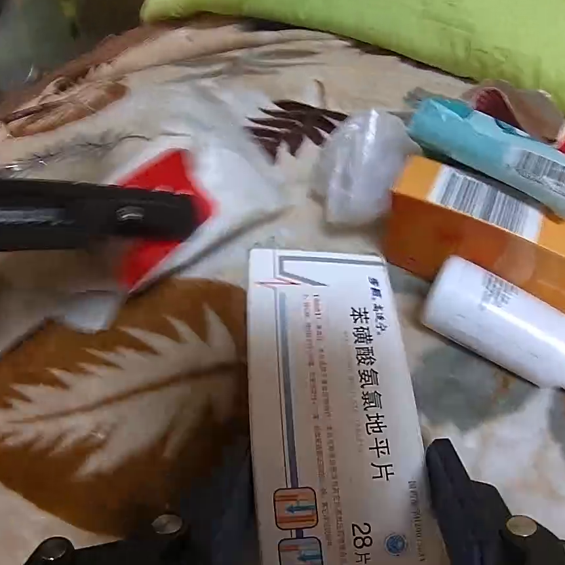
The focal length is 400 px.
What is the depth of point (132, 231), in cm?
13.3
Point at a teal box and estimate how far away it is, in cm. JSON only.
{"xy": [505, 152], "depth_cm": 12.3}
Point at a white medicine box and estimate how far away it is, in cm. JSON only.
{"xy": [335, 401], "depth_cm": 11.7}
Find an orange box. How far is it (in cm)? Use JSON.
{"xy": [531, 244], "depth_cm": 12.7}
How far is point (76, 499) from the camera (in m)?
0.110
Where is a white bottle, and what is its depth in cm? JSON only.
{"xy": [518, 335], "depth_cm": 13.1}
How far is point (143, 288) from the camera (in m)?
0.160
